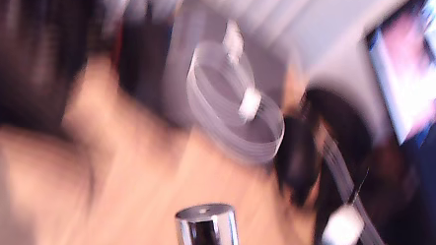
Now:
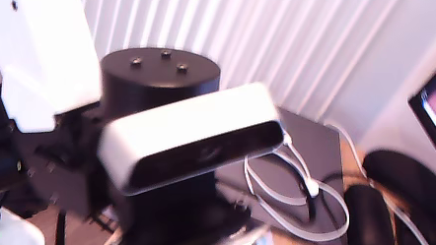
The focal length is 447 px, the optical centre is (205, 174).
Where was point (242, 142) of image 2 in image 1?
moved
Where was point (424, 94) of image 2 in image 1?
[379, 32]
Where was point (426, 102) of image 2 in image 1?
[380, 40]
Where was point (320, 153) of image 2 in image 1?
[267, 71]
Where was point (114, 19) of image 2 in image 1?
out of view
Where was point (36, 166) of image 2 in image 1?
moved
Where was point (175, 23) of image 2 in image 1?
out of view
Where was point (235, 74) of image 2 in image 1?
out of view
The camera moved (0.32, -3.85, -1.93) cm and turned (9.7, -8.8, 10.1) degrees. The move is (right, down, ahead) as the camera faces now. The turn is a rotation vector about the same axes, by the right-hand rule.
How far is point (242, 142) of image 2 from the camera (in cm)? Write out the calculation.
In image 1: it moved, so can't triangulate
Depth by eye ≈ 17.6 cm
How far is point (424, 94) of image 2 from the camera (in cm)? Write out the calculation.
In image 1: (379, 32)
Lens distortion: small
Without the rotation = (379, 32) rotated by (-9.7, 8.8, -10.1) degrees = (431, 70)
Parallax in y = 70 - 94 = -24 px
Pixels from centre = 70 - 174 = -104 px
Depth = (focal length · move down - pixels from centre · move ahead) / parallax = (447 · (-3.85) - (-104) · (-1.93)) / (-24) = (-1720.95 - 200.72) / (-24) = -1921.67 / (-24) = 80.1 cm
